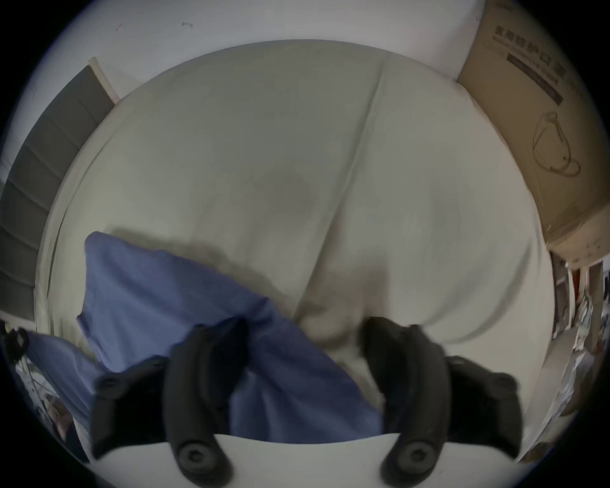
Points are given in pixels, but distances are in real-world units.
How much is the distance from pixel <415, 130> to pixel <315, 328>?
Approximately 206 mm.

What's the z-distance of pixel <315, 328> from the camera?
Approximately 95 mm.

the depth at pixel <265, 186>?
Approximately 119 mm.

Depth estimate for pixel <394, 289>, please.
Approximately 98 mm.

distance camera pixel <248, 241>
Approximately 108 mm.

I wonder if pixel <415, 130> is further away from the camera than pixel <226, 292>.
Yes.

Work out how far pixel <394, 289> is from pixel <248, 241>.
Approximately 94 mm.

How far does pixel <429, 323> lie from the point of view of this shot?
Approximately 91 mm.

